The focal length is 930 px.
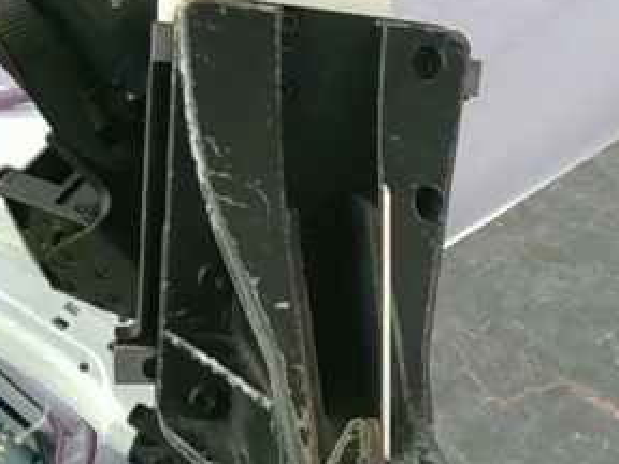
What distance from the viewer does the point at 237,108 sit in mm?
199

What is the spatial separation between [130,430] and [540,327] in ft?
0.917

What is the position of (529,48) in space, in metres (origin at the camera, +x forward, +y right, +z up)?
(0.776, 0.184, 0.151)

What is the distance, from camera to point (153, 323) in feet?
0.770

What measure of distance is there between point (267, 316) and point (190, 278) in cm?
4.3

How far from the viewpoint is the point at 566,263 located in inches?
25.37

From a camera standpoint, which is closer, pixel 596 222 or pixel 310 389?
pixel 310 389

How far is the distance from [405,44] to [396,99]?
13mm

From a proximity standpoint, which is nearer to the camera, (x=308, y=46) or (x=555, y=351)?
(x=308, y=46)

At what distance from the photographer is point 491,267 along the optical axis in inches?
27.49

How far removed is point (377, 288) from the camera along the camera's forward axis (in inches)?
7.72

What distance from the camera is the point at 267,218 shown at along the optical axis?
190mm

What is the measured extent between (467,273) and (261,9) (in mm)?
527

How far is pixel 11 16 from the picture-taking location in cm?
28.2

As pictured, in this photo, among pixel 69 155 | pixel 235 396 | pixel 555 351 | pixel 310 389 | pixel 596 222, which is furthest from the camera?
pixel 596 222

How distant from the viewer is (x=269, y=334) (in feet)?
0.590

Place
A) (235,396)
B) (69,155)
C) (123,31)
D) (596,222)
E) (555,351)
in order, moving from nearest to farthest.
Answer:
(235,396), (123,31), (69,155), (555,351), (596,222)

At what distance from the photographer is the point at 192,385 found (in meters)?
0.219

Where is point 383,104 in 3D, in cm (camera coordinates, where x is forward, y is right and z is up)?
(20.9, 1.7, 2.8)

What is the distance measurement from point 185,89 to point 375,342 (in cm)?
6.6

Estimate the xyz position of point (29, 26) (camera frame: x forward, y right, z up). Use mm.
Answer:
(283, -80, 58)

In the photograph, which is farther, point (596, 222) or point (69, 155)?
point (596, 222)

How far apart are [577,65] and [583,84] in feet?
0.062
